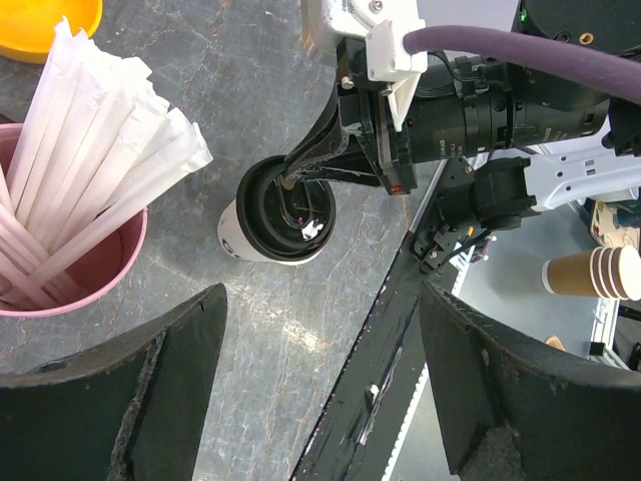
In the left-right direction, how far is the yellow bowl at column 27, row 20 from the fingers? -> Left by 9.9 in
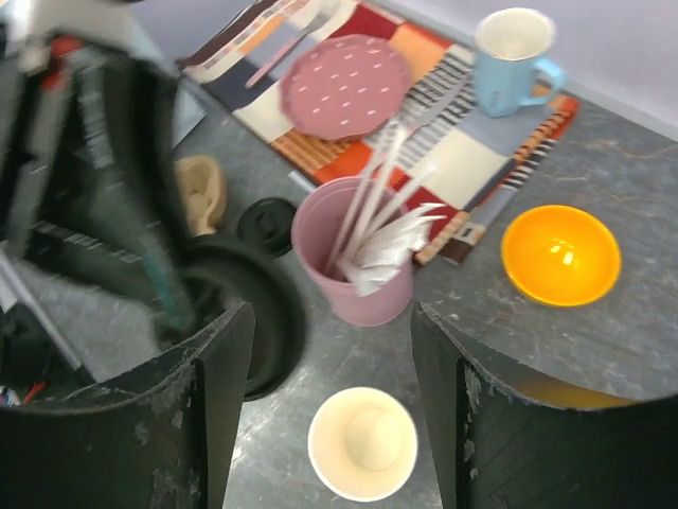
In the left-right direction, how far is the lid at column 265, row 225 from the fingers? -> Left by 3.5 in
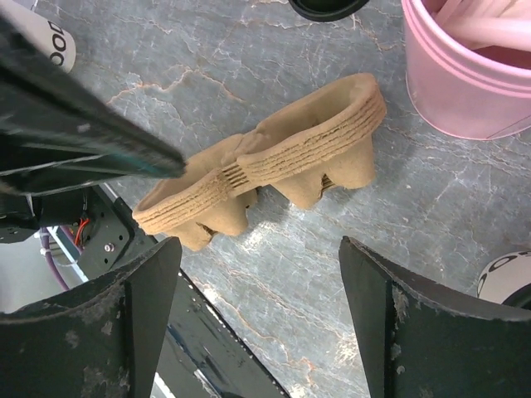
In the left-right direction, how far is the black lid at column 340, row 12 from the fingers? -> Right by 2.6 in
